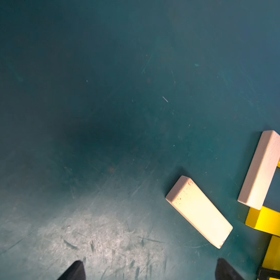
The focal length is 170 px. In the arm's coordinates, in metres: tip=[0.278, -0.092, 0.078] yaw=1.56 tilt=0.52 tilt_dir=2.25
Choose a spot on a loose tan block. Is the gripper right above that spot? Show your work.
Loose tan block: pixel (199, 211)
Where the gripper would land: (122, 205)
Offset right in the picture ~ 0.074 m
Offset up in the picture ~ -0.014 m
Picture right, in the arm's axes = (cos(yaw), sin(yaw)) = (cos(1.56), sin(1.56)) = (0.011, 1.000)
Picture up, in the arm's axes = (-sin(yaw), cos(yaw)) = (-1.000, 0.011)
Move = offset right * picture right + offset up * picture up = 0.074 * (0.011, 1.000) + (-0.014) * (-1.000, 0.011) = (0.015, 0.074) m
Target = tip + move = (0.278, -0.092) + (0.015, 0.074) = (0.293, -0.018) m
Distance to move = sqrt(0.015**2 + 0.074**2) = 0.076 m
Lined up (within 0.02 m)? 0.076 >= 0.02, so no
